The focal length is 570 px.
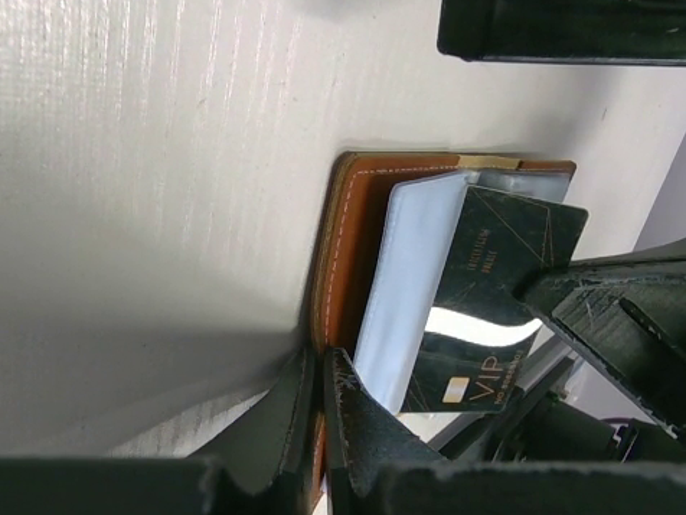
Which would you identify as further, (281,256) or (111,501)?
(281,256)

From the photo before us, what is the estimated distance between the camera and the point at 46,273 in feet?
0.275

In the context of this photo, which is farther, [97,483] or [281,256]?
[281,256]

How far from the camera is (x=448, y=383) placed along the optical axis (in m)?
0.206

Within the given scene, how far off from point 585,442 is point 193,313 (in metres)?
0.416

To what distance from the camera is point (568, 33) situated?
0.097m

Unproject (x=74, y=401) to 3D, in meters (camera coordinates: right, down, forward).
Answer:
(-0.048, 0.025, 0.097)

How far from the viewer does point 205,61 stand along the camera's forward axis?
0.307 ft

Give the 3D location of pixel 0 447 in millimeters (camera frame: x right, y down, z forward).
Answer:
(-56, 31, 87)

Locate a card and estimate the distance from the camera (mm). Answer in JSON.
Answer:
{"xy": [487, 299], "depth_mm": 197}

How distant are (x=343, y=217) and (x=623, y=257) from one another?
119 mm

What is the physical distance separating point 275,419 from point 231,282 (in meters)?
0.036

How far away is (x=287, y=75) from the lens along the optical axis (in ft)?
0.363

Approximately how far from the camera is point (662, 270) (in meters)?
0.193

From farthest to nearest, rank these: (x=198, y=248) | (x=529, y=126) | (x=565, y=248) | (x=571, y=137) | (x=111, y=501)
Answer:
(x=571, y=137) → (x=529, y=126) → (x=565, y=248) → (x=198, y=248) → (x=111, y=501)

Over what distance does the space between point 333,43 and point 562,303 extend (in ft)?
0.406

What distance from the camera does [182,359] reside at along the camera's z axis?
0.379 ft

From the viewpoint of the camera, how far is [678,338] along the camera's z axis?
0.196m
